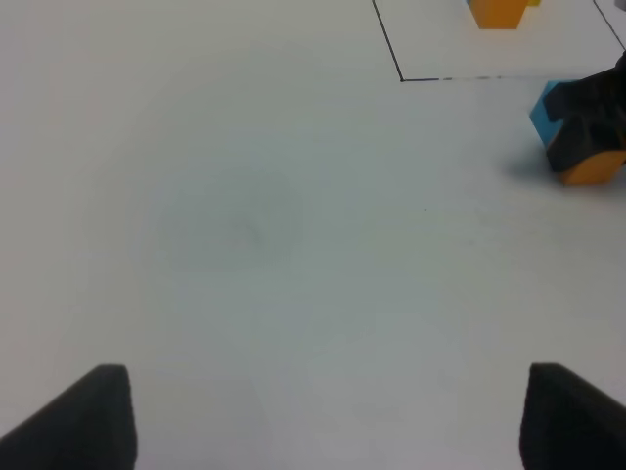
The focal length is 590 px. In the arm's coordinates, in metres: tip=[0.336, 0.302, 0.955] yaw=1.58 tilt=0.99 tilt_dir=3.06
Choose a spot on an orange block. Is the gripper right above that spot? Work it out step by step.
Orange block: at (596, 171)
Spot straight below the gripper: below the picture
Offset right in the picture ≈ 0.247 m
Offset up in the picture ≈ 0.256 m
Picture right, in the arm's axes = (cos(yaw), sin(yaw)) = (cos(1.58), sin(1.58)) = (-0.009, 1.000)
Picture up, in the arm's axes = (-sin(yaw), cos(yaw)) = (-1.000, -0.009)
Move = offset right × picture right + offset up × picture up = 0.247 × (-0.009, 1.000) + 0.256 × (-1.000, -0.009) = (-0.258, 0.245) m
New position = tip + move = (0.336, 0.302) + (-0.258, 0.245) = (0.078, 0.547) m
Distance to move = √((-0.258)² + 0.245²) = 0.356 m
Lined up (within 0.02 m)? 0.356 ≥ 0.02, so no
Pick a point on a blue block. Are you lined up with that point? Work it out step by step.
Blue block: at (542, 117)
Spot straight below the gripper: below the picture
Offset right in the picture ≈ 0.218 m
Offset up in the picture ≈ 0.315 m
Picture right, in the arm's axes = (cos(yaw), sin(yaw)) = (cos(1.58), sin(1.58)) = (-0.009, 1.000)
Picture up, in the arm's axes = (-sin(yaw), cos(yaw)) = (-1.000, -0.009)
Move = offset right × picture right + offset up × picture up = 0.218 × (-0.009, 1.000) + 0.315 × (-1.000, -0.009) = (-0.317, 0.215) m
New position = tip + move = (0.336, 0.302) + (-0.317, 0.215) = (0.019, 0.517) m
Distance to move = √((-0.317)² + 0.215²) = 0.383 m
Lined up (within 0.02 m)? 0.383 ≥ 0.02, so no
